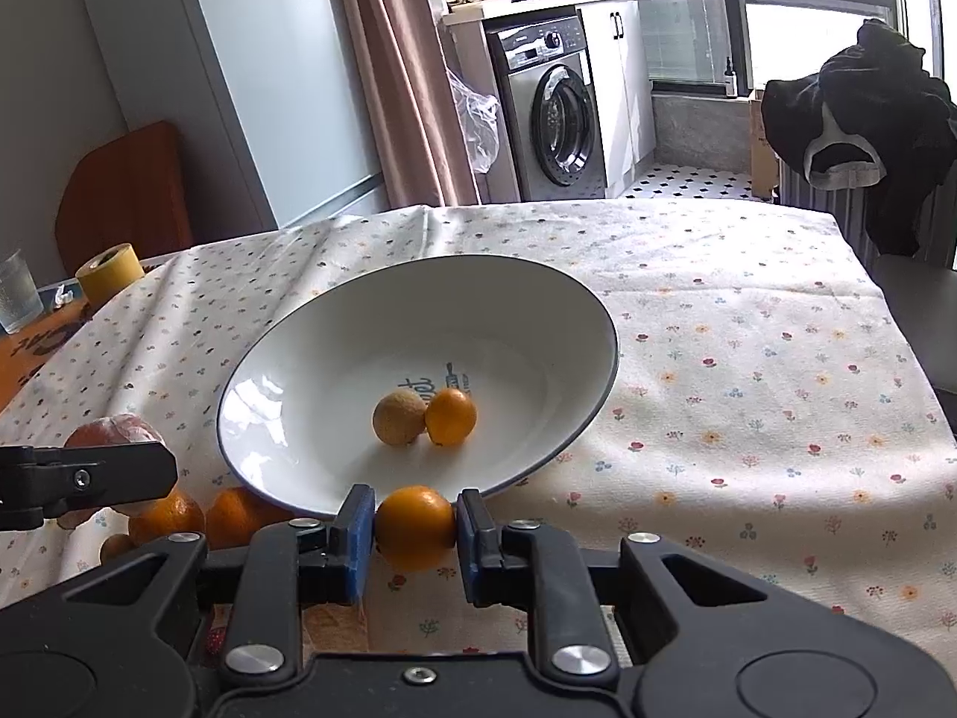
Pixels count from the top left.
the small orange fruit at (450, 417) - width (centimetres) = 2.5
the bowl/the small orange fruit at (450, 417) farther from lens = bowl
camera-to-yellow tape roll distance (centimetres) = 57.4
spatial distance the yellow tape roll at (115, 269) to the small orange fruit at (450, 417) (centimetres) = 50.2
